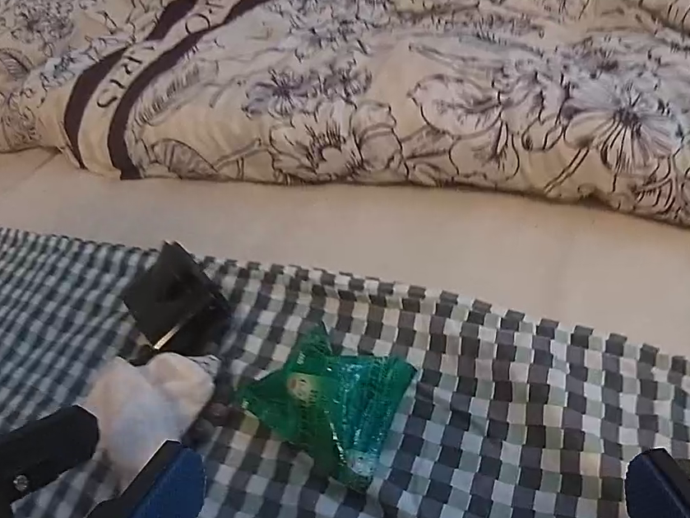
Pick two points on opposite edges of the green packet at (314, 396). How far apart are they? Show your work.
True size ≈ 6.2 cm
Edges: (267, 375), (388, 429)
Apparent size = √((388 - 267)² + (429 - 375)²) = 133 px
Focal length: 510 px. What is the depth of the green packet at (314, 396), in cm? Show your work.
Distance from the camera = focal length × true size / apparent size = 510 × 6.2 / 133 = 23.8 cm
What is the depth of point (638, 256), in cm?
32.0
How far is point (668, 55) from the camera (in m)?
0.369
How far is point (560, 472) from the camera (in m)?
0.210
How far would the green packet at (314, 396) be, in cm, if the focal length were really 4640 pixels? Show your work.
Distance from the camera = focal length × true size / apparent size = 4640 × 6.2 / 133 = 216.3 cm
